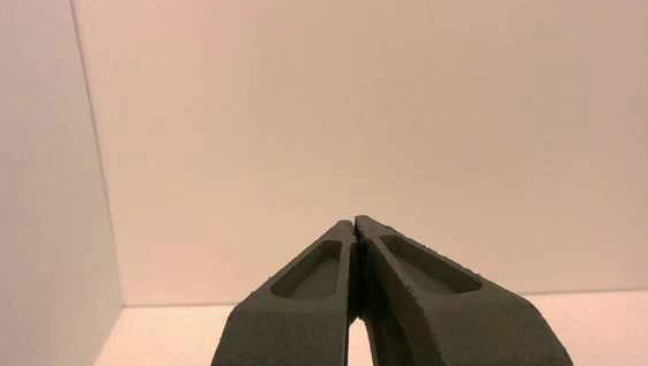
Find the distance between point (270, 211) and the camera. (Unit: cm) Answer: 65.7 centimeters
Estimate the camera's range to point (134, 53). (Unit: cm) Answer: 57.3 centimeters
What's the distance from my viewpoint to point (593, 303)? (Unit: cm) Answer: 70.4 centimeters
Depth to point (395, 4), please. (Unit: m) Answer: 0.558 meters
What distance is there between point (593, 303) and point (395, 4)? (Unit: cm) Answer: 49.4 centimeters
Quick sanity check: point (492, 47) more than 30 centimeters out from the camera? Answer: yes
